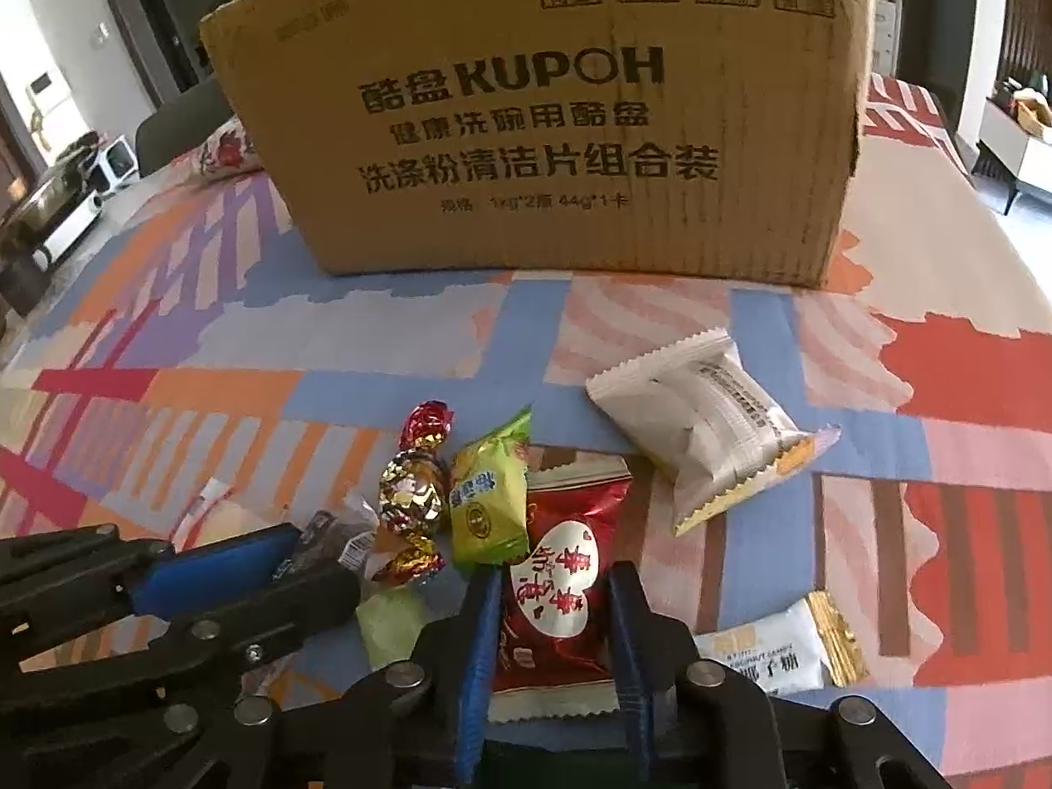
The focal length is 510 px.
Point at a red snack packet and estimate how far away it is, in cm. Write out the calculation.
Position in the image: (556, 607)
Edge pixels: (503, 584), (605, 593)
Span in the image = √((605 − 503)² + (593 − 584)²) = 102 px
Actual span ≈ 2.3 cm
Distance from the camera = focal length × actual span / span in the image = 510 × 2.3 / 102 = 11.5 cm
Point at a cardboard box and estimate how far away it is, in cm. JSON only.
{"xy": [607, 68], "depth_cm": 12.0}
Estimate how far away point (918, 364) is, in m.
0.147
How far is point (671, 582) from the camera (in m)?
0.125
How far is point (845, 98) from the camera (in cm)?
10.5
